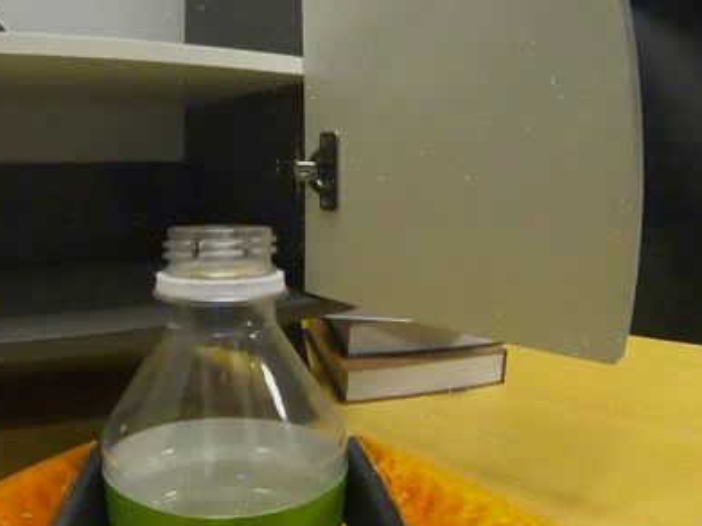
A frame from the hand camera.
Where in the image can you see a bottle? (Use "none" if it's out of view.)
(225, 492)
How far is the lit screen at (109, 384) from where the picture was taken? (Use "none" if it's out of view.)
none
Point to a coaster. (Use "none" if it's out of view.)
none
